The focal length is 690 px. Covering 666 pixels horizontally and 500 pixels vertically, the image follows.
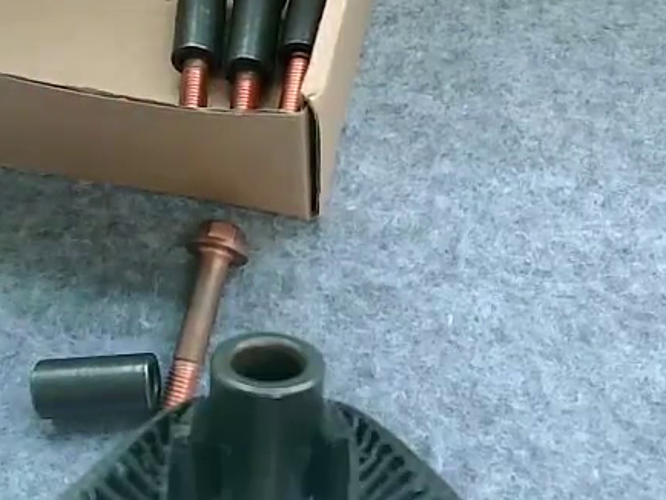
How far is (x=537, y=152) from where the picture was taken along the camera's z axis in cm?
24.5

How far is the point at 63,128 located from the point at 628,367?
7.37 inches

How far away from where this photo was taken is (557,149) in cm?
24.6

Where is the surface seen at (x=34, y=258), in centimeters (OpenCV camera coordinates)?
(-10.3, 0.3, 24.3)

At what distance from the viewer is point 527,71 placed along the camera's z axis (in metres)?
0.259

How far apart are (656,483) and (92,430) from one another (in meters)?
0.173

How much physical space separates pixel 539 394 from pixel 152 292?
5.17 inches

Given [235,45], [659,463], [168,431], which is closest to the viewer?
[168,431]

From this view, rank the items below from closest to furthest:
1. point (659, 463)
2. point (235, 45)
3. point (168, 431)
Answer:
point (168, 431) → point (659, 463) → point (235, 45)

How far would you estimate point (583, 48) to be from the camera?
10.29 inches

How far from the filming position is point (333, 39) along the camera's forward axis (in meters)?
0.188

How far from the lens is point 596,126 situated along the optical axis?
0.816ft

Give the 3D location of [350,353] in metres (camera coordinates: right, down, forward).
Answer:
(0.006, 0.033, 0.220)

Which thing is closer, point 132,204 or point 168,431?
point 168,431

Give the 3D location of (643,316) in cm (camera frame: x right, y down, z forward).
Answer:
(10.1, 2.2, 22.2)

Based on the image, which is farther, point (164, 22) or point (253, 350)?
point (164, 22)

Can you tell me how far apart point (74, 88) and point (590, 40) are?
0.604 ft

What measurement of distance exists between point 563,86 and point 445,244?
0.253 ft

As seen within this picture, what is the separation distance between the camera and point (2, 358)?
22.8 centimetres

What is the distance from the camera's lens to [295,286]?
22.9 centimetres

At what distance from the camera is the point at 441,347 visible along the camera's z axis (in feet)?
0.720

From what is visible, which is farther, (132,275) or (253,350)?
(132,275)

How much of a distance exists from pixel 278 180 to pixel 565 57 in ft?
0.405
